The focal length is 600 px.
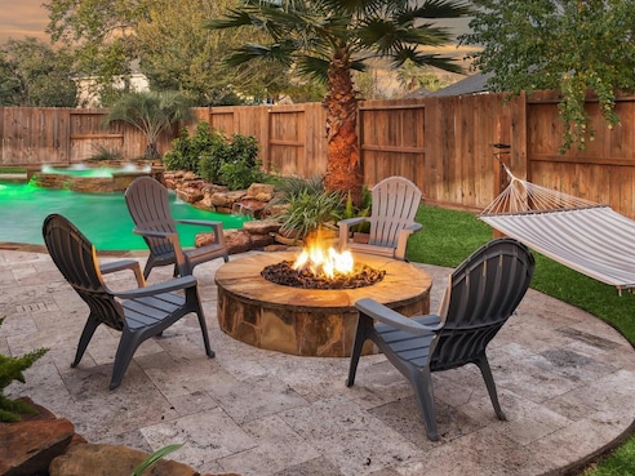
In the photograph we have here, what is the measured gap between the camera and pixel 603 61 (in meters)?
7.89

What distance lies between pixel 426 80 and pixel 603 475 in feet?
137

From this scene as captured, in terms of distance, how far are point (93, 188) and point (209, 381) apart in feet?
38.7

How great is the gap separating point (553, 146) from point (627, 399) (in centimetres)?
561

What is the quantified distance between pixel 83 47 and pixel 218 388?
27027 mm

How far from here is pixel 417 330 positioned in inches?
106

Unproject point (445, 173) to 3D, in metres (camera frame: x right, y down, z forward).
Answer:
(2.06, -1.03, 9.69)

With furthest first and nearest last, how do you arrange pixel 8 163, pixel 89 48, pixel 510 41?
pixel 89 48, pixel 8 163, pixel 510 41

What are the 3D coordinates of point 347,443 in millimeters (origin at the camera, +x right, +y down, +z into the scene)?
(134, 912, 2677)

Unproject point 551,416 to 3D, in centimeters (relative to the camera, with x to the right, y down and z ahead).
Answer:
(114, 87, 296)

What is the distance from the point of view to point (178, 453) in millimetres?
2577

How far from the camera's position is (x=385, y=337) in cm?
313

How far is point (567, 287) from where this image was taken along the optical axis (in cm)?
541

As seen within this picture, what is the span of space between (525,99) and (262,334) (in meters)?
6.09

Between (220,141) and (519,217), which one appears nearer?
(519,217)

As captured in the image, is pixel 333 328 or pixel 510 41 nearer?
pixel 333 328

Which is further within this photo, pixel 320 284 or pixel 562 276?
pixel 562 276

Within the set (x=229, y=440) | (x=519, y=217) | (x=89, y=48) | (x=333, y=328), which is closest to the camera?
(x=229, y=440)

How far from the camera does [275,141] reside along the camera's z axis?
45.9 feet

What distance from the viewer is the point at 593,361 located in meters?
3.66

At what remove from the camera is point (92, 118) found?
1893cm

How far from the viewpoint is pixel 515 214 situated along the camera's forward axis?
5.10 m

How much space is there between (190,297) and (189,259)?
1.41 metres
